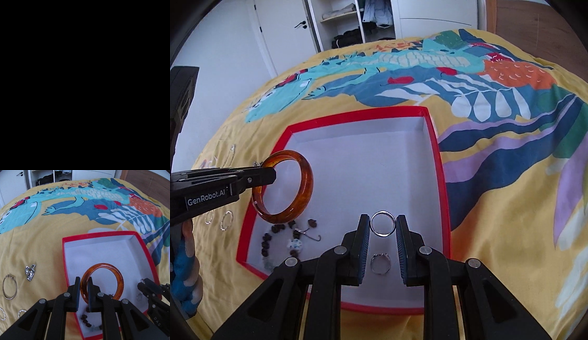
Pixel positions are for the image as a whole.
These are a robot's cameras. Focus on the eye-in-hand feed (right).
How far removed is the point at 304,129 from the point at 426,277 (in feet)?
0.78

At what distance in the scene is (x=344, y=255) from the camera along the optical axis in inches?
2.87

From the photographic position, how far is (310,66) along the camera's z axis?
2.021 ft

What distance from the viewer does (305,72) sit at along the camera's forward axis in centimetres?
53.8

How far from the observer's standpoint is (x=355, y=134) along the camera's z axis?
223 millimetres

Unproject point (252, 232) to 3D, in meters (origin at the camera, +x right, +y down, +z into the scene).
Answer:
(-0.153, 0.063, 0.136)

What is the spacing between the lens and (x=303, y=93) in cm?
38.6

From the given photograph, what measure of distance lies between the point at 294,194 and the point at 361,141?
113mm

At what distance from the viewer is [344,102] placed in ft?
0.92

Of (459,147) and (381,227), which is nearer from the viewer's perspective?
(381,227)

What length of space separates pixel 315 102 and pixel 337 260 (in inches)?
13.88

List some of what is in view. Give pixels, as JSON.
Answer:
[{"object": "beaded bracelet", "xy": [274, 243]}, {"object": "silver ring", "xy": [383, 227]}]

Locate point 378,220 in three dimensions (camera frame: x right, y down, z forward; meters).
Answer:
(-0.004, 0.040, 0.149)

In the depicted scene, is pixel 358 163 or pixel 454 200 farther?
pixel 358 163

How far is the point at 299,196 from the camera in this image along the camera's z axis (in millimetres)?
126

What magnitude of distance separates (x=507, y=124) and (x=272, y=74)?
271.4 cm

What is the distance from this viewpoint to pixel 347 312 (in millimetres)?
100

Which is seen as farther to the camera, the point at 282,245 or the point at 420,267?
the point at 282,245
